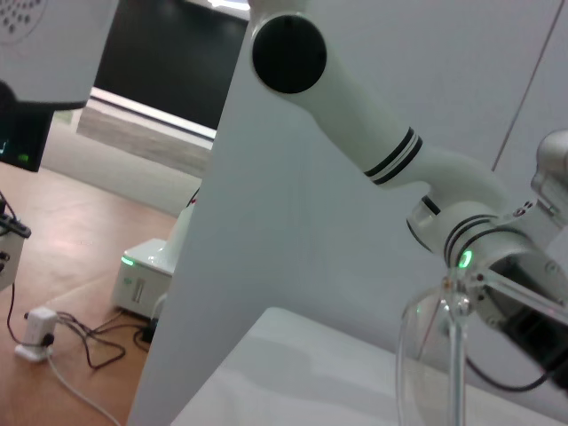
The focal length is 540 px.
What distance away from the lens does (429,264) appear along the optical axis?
756mm

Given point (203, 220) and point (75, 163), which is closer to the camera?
point (203, 220)

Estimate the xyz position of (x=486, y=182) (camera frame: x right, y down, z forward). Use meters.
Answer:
(0.188, -0.031, 0.516)

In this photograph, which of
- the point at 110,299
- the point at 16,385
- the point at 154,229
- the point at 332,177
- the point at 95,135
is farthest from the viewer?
the point at 95,135

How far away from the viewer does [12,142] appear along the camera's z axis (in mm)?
1128

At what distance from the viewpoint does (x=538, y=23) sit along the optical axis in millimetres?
685

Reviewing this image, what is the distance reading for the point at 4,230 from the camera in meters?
1.279

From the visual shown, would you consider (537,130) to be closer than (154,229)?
Yes

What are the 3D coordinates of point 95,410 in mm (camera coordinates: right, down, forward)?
(-584, 589, 1629)

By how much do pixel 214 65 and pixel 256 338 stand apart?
555.2 cm

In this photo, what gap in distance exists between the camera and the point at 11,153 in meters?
1.130

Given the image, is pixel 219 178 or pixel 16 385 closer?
pixel 219 178

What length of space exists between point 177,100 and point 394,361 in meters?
5.815

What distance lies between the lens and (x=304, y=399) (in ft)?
1.836

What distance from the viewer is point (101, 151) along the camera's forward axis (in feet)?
16.205

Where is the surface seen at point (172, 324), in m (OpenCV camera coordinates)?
(-0.189, 0.177, 0.868)

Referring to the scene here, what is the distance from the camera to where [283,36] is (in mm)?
416

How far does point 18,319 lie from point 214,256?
1442 mm

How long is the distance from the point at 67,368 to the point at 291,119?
139.6 cm

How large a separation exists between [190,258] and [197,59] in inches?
218.01

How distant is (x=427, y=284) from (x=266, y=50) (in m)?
0.462

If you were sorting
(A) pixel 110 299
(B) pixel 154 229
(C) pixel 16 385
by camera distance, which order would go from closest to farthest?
1. (C) pixel 16 385
2. (A) pixel 110 299
3. (B) pixel 154 229

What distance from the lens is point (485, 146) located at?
28.21 inches
